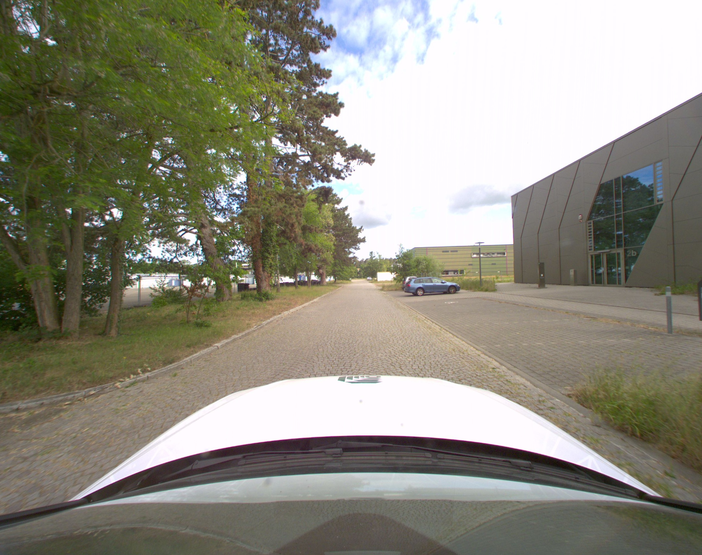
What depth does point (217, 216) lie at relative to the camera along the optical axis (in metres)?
6.00

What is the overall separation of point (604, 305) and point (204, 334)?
47.9 feet

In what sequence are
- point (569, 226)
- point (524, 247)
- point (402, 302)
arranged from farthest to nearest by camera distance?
point (524, 247)
point (569, 226)
point (402, 302)

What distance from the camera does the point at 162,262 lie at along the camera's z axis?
18242 millimetres

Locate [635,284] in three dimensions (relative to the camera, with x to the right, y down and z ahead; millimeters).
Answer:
(17885, 553, 16815)

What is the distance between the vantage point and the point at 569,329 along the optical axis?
7.13m

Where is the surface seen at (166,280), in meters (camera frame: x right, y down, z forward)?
(-12.18, 0.30, 16.85)

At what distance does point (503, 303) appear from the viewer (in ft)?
44.4

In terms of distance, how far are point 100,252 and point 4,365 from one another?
4023 millimetres

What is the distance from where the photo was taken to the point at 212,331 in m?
7.03

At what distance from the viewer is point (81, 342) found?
6.05 m

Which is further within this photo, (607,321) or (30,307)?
(607,321)

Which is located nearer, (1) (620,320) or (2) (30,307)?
(2) (30,307)

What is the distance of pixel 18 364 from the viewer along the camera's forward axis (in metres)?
4.63

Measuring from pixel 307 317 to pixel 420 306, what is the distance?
639 centimetres

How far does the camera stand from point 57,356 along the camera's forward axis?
5.01 metres

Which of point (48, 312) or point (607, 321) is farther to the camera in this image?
point (607, 321)

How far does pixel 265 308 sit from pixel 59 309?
20.9 ft

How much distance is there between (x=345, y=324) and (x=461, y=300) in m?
10.2

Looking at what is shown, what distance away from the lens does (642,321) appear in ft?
24.2

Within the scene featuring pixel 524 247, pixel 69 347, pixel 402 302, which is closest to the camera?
pixel 69 347

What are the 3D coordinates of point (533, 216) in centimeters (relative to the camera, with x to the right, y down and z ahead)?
(1791, -586, 2647)

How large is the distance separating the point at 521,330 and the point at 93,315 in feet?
40.1
